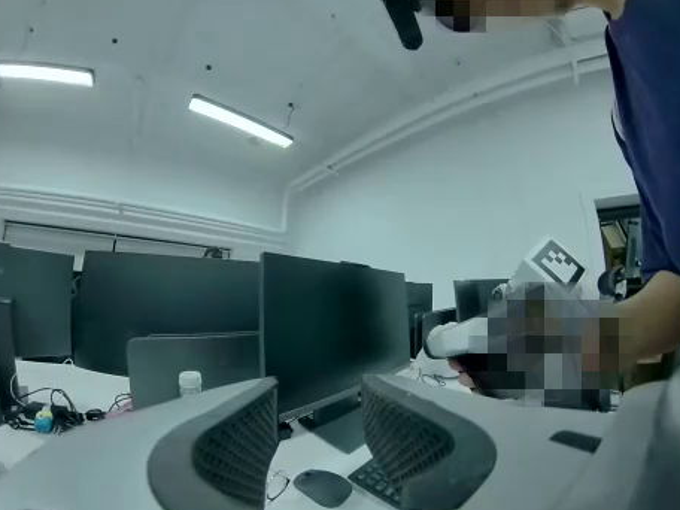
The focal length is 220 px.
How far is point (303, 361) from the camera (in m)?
0.424
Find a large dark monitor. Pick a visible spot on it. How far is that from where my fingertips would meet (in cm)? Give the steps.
Where the fingertips would meet: pixel (332, 371), depth ≈ 11.0 cm
Large dark monitor: pixel (333, 321), depth ≈ 49.2 cm
Ahead = object depth − fingertip depth = 49.2 − 11.0 = 38.2 cm
Right of the fingertips ≈ 2.9 cm
Down from the fingertips ≈ 6.6 cm
Total distance = √(ahead² + right² + down²) = √(38.2² + 2.9² + 6.6²) = 38.9 cm
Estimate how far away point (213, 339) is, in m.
0.470
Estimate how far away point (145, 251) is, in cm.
288.0
